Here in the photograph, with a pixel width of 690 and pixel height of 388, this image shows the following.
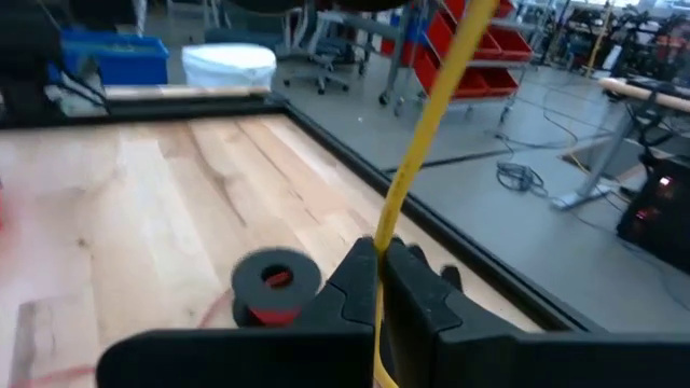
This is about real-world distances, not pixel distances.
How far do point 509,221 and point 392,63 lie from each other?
1.981 meters

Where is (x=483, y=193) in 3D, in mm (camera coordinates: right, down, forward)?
(855, -18, 2185)

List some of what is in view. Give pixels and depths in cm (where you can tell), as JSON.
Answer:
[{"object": "red core", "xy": [275, 286], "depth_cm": 26.3}, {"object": "yellow cord", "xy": [431, 119]}]

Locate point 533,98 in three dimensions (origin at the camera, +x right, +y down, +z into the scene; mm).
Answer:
(2394, -1256, 4472)

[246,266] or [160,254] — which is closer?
[246,266]

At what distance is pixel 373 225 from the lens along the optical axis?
15.75 inches

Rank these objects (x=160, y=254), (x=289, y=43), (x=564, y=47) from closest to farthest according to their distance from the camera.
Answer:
(x=160, y=254)
(x=289, y=43)
(x=564, y=47)

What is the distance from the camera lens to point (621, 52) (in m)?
4.458

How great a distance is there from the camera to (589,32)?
4687 millimetres

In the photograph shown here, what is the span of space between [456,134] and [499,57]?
0.763m

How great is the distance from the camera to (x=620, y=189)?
2542 mm

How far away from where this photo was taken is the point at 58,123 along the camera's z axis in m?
0.473

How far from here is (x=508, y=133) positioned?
3210 mm

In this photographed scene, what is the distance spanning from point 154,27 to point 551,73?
5.357m

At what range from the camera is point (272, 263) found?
10.89 inches

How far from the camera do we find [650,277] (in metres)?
1.705

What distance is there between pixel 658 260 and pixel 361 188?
2.167 m

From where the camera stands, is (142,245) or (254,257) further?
(142,245)
